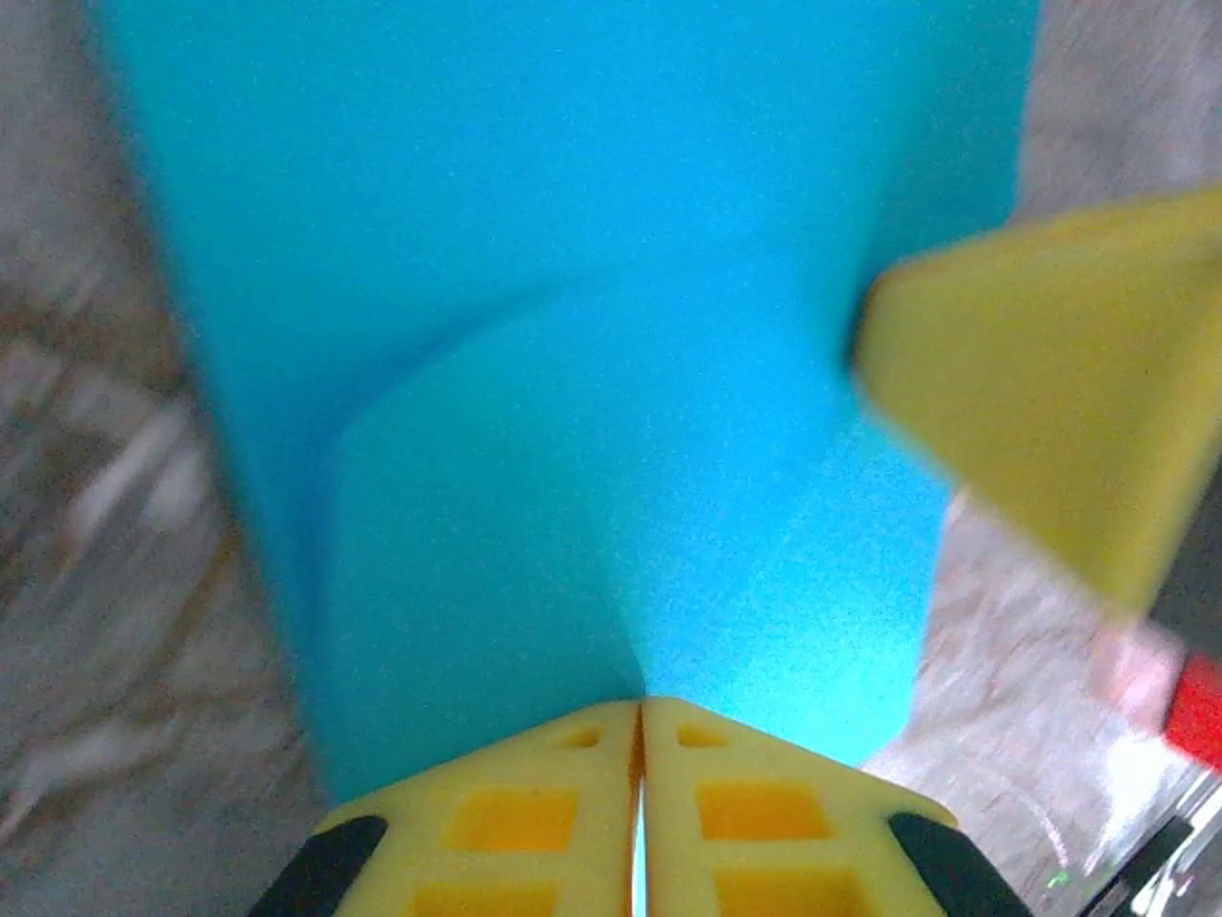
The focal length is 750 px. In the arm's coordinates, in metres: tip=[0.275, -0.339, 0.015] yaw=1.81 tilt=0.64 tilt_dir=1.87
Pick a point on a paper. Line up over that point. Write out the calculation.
Paper: pixel (575, 383)
Spot straight below the gripper: (627, 738)
Error right in the picture ≈ -0.007 m
Error up in the picture ≈ 0.048 m
Picture right, in the arm's axes = (cos(yaw), sin(yaw)) = (cos(1.81), sin(1.81)) = (-0.237, 0.972)
Picture up, in the arm's axes = (-sin(yaw), cos(yaw)) = (-0.972, -0.237)
Move = error right * picture right + error up * picture up = -0.007 * (-0.237, 0.972) + 0.048 * (-0.972, -0.237) = (-0.045, -0.018) m
Goal = tip + move = (0.275, -0.339) + (-0.045, -0.018) = (0.230, -0.357) m
Length of the move = sqrt((-0.045)^2 + (-0.018)^2) = 0.048 m
Lined up already (within 0.02 m)? 0.048 >= 0.02, so no
